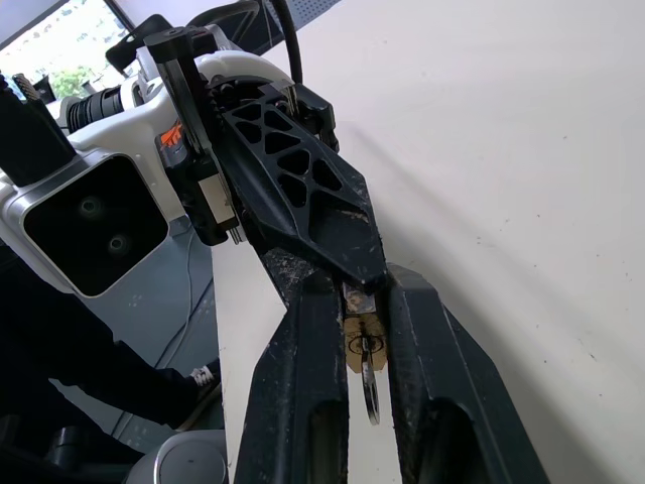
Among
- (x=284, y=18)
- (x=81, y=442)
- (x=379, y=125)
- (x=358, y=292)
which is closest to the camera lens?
(x=358, y=292)

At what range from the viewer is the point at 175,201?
6.15 inches

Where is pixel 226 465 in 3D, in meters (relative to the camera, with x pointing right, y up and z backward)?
(-0.080, -0.195, -0.342)

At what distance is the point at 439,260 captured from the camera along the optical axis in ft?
0.708

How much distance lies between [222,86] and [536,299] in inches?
6.22

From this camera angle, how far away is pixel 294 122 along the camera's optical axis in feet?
0.404

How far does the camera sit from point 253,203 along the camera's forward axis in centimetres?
10.2

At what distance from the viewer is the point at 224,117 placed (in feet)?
0.406

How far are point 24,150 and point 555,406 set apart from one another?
0.671 ft

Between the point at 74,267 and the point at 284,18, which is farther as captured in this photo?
the point at 284,18

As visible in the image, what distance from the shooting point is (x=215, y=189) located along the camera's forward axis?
0.139 meters

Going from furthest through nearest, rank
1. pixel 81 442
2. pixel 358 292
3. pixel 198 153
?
pixel 81 442 > pixel 198 153 > pixel 358 292

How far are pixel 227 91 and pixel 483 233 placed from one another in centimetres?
14.9

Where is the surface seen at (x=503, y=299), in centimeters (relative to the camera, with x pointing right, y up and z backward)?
(8.6, -2.7, -18.4)

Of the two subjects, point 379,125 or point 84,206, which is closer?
point 84,206

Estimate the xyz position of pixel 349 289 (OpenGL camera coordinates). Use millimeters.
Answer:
(7, -10, -85)

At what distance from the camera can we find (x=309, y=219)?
0.093 m

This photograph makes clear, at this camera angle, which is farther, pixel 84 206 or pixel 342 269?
pixel 84 206

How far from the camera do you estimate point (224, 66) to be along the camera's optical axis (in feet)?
0.479

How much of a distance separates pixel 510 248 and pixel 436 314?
0.147 metres

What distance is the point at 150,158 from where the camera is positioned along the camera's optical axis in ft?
0.488

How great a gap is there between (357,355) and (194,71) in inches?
3.55
